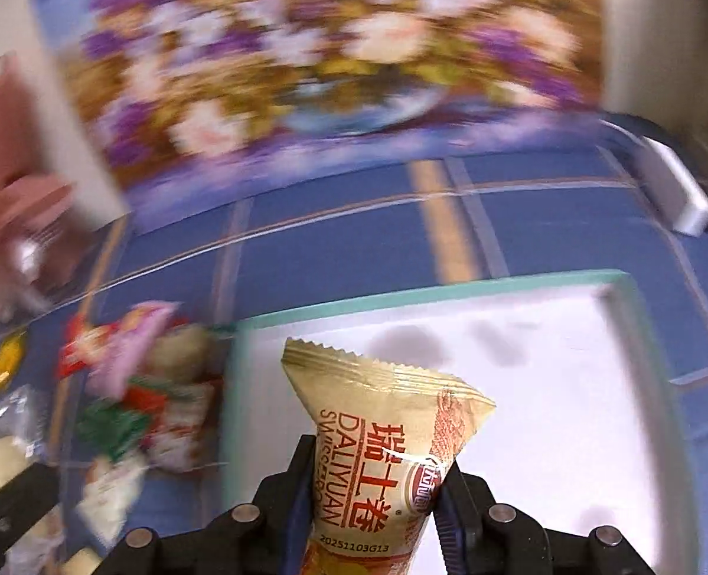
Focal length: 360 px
Of the two, point [600, 418] and point [614, 487], which one is farther back? Return JSON.
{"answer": "point [600, 418]"}

Of the two, point [339, 377] and point [416, 176], which one is farther back? Return JSON.
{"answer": "point [416, 176]"}

If I drew a straight line from point [600, 418] to point [531, 254], how long would it be in millimetres? Return JSON.
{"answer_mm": 143}

How far would I have to move to get from point [416, 176] to point [614, 487] in a straight line in millimetres? Return JSON.
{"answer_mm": 326}

Length of the straight line joining point [109, 346] and point [339, 377] in millimetres? Return JSON.
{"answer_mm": 288}

camera to point [109, 346] distance pls
(in millimetres) Return JSON.
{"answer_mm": 278}

